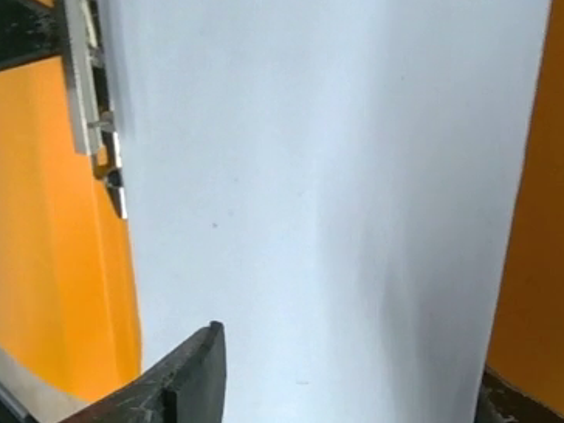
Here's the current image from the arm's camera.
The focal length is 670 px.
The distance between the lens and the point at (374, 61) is 160 millimetres.
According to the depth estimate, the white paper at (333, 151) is 178 millimetres from the camera.
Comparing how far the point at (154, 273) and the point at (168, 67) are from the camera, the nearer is the point at (168, 67).
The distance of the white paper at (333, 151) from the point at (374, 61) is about 28 millimetres.
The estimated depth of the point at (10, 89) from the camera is 341 millimetres.
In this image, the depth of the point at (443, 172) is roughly 148 millimetres.
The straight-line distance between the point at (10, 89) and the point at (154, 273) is 136 millimetres.
